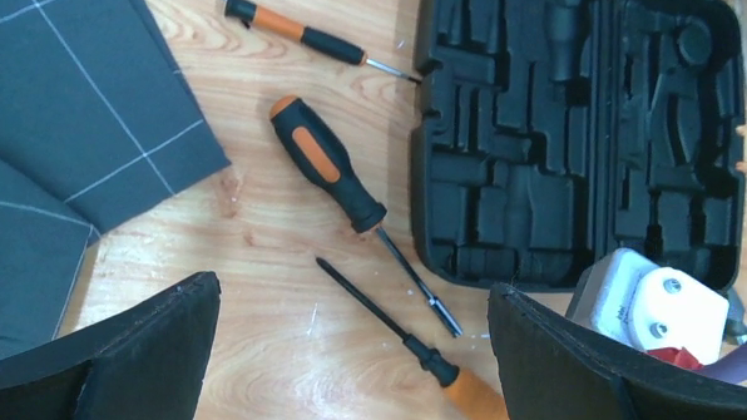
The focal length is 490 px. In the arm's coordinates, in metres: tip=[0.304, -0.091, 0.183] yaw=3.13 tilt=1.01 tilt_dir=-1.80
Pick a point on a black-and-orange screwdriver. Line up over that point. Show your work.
Black-and-orange screwdriver: at (321, 163)
Where the gripper would land: (266, 281)
Gap right in the image ~ 0.025 m
Gap up in the image ~ 0.072 m
Image right, in the arm's axes = (cos(yaw), sin(yaw)) = (cos(3.13), sin(3.13)) = (-1.000, 0.012)
Image up, in the arm's axes = (-sin(yaw), cos(yaw)) = (-0.012, -1.000)
Move = gap right * image right + gap up * image up = 0.025 * (-1.000, 0.012) + 0.072 * (-0.012, -1.000) = (-0.026, -0.072) m
New position = tip + move = (0.304, -0.091) + (-0.026, -0.072) = (0.278, -0.163) m
Distance to move = sqrt((-0.026)**2 + (-0.072)**2) = 0.077 m
Lined up before the move (within 0.02 m)? 0.077 >= 0.02, so no
